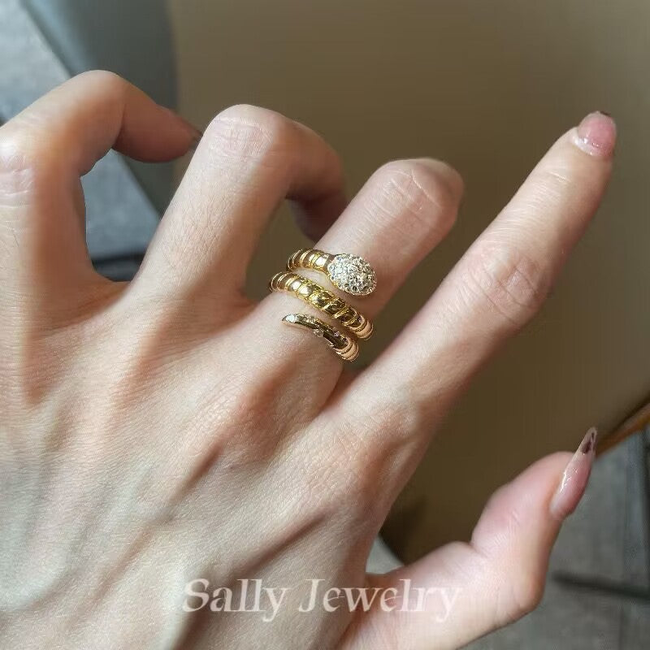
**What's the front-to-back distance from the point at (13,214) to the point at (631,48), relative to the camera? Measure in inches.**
1.6 in

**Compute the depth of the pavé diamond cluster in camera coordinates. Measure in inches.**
7.1 in

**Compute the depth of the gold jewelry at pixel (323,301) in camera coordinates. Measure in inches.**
7.1 in

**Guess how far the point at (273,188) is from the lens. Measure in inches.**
7.5 in

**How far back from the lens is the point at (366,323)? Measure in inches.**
7.2 in

